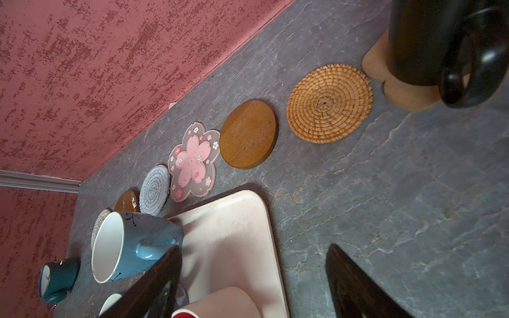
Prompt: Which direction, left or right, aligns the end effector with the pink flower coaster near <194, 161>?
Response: left

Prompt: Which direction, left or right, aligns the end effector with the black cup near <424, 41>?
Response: right

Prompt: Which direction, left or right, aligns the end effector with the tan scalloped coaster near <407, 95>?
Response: right

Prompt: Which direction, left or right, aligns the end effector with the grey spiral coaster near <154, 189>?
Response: left

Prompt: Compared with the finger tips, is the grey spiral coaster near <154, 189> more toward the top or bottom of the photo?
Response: top

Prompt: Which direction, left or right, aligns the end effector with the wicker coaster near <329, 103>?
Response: right

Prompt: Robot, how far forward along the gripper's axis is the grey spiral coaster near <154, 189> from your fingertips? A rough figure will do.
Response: around 10 inches

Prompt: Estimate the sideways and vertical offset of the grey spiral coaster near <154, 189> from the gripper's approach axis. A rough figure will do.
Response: 9 inches left, 6 inches down

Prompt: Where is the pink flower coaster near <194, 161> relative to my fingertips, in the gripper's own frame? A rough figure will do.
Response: 5 inches left, 3 inches down, 10 inches forward

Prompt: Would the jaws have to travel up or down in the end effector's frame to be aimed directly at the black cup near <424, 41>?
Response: up

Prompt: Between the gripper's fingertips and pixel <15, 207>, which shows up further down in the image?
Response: the gripper's fingertips

